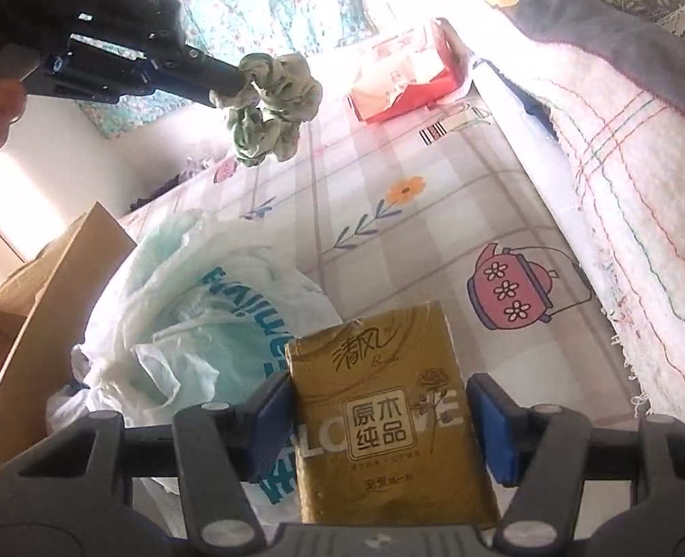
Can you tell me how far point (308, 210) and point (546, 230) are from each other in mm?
245

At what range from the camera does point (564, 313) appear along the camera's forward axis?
25.4 cm

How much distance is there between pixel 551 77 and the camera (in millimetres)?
318

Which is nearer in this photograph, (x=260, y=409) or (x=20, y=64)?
(x=260, y=409)

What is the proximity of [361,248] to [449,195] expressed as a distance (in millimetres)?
78

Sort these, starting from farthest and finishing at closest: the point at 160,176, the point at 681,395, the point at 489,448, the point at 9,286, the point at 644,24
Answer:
the point at 160,176, the point at 9,286, the point at 644,24, the point at 681,395, the point at 489,448

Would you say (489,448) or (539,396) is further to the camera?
(539,396)

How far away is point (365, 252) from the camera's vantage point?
0.39 meters

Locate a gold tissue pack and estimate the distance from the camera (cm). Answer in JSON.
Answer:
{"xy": [385, 420], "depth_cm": 11.4}

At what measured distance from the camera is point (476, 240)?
1.068ft

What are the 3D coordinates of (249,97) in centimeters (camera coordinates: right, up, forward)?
(-5.6, 10.7, 29.0)

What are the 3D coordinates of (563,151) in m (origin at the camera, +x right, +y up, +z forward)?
(0.143, 0.082, 0.303)

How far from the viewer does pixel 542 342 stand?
0.805ft

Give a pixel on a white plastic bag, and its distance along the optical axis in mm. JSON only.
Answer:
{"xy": [186, 324], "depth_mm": 270}

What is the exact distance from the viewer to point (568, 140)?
285 millimetres

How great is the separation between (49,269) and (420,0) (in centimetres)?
58.0

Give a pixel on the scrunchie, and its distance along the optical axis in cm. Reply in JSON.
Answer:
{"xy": [273, 110], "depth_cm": 30.3}

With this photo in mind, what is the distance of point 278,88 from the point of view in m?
0.29

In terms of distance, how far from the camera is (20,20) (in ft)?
0.60

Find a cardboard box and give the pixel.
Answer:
[9,346]
